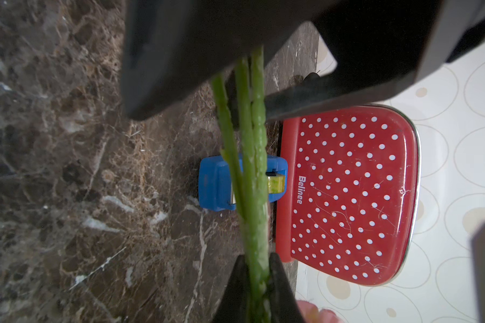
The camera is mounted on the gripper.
hand lateral shift for the red polka-dot toaster (inches; count right as positive)	4.9
the red polka-dot toaster axial distance ahead of gripper (inches)	5.5
